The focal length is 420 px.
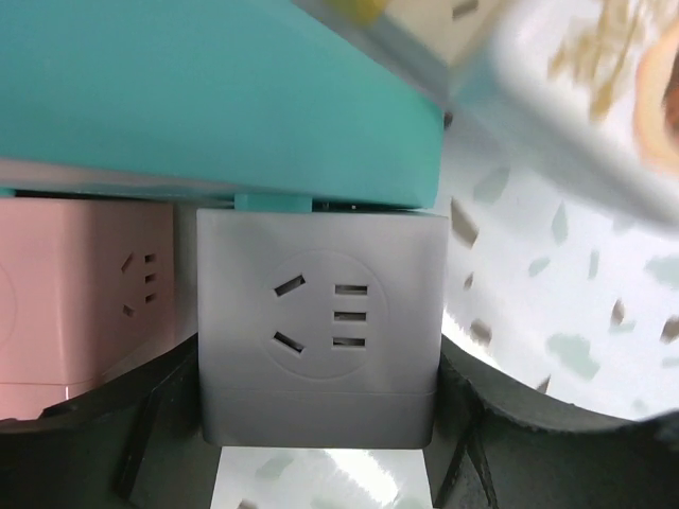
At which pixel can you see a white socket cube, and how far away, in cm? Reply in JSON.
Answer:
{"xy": [318, 318], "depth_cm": 9.3}

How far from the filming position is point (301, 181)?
0.082m

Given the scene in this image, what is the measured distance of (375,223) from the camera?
0.300 ft

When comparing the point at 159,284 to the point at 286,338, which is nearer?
the point at 286,338

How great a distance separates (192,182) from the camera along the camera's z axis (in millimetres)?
72

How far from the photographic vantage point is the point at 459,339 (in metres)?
0.162

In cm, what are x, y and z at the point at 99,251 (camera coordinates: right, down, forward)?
(-6.5, -0.2, 10.8)

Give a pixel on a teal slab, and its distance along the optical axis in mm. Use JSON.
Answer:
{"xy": [212, 95], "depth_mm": 65}

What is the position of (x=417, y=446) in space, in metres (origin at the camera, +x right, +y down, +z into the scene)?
(0.017, 0.046, 0.100)

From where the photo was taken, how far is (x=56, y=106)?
52mm

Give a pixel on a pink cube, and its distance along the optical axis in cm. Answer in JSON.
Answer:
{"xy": [85, 297], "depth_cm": 10.3}

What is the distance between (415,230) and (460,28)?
2.52 inches

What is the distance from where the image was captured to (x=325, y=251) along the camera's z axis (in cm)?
9.2

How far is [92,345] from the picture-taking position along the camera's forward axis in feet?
0.347

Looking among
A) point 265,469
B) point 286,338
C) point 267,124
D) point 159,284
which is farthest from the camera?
point 265,469

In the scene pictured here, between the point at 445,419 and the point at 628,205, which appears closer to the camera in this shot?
the point at 445,419

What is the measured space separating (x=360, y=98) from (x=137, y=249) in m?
0.084

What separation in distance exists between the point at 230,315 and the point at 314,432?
0.111 feet

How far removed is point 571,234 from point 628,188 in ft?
0.092

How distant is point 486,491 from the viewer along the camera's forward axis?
0.070 meters
